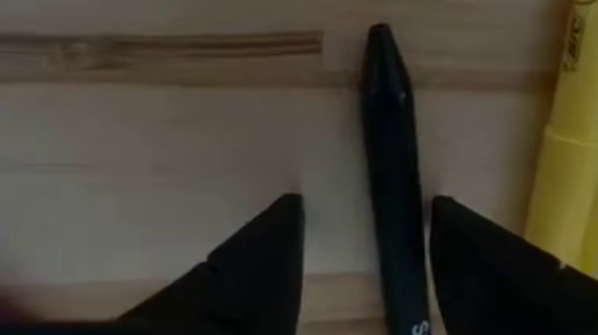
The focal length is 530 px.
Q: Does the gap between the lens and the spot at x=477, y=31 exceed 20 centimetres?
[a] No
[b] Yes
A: a
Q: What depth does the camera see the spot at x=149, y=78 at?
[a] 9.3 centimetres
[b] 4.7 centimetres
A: a
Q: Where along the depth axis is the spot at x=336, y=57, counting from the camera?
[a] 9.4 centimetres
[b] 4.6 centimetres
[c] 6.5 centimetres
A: a
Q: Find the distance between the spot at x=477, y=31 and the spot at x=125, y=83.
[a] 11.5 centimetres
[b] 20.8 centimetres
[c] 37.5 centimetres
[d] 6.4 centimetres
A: d
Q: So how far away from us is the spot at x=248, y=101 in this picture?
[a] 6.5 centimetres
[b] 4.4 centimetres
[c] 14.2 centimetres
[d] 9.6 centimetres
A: d
